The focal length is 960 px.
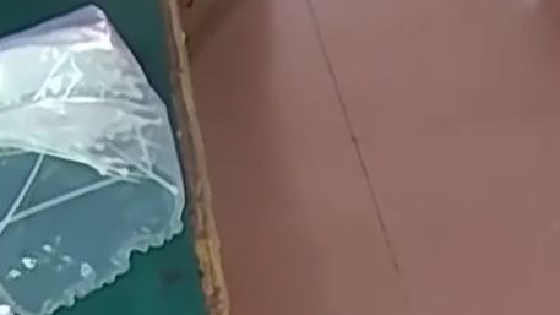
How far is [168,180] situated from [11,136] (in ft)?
0.35

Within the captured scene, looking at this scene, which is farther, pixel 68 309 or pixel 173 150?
pixel 173 150

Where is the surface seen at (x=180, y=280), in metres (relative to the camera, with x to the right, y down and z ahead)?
(-0.052, 0.064, 0.503)

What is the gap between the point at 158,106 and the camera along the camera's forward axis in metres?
0.57

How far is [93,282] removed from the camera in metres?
0.50

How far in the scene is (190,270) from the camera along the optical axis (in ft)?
1.67

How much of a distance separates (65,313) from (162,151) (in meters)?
0.11

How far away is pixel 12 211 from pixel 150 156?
0.269ft

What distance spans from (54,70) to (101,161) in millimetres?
70

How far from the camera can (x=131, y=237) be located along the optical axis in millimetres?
524

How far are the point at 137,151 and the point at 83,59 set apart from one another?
0.239 feet

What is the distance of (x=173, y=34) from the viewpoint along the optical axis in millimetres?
654

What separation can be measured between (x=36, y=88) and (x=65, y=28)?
71 millimetres

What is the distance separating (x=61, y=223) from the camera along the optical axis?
535mm

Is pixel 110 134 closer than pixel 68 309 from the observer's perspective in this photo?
No

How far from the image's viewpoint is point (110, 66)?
598mm

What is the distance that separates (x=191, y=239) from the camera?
0.52m

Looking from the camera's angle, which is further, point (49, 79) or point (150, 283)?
point (49, 79)

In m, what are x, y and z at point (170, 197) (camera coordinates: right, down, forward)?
(-0.060, 0.022, 0.526)

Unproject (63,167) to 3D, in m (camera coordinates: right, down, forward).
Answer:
(-0.127, 0.006, 0.561)

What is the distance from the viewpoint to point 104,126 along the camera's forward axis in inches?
22.52
